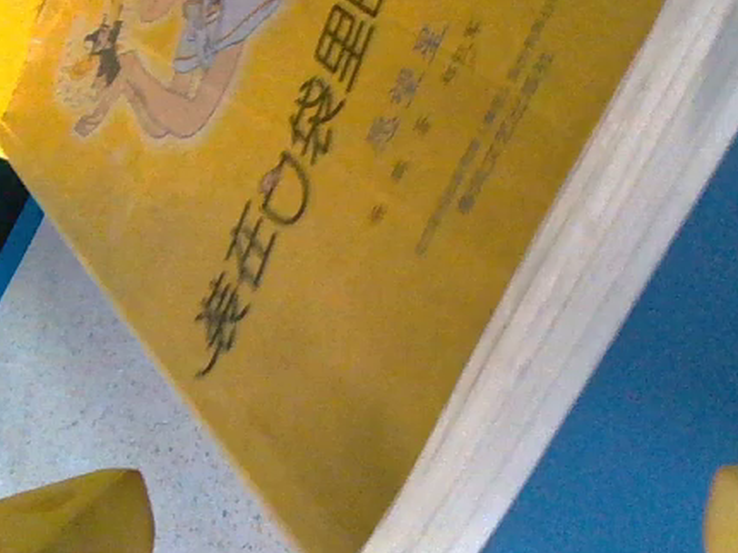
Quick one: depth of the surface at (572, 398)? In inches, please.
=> Its depth is about 5.1 inches.
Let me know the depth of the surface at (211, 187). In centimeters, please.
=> That's 15.0 centimeters.
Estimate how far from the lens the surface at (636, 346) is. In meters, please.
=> I'd say 0.127 meters.
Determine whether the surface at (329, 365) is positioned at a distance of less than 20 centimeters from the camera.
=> Yes
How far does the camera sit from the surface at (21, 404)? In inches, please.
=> It's 22.5 inches away.
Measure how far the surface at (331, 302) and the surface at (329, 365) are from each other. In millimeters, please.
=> Roughly 11 millimeters in a straight line.
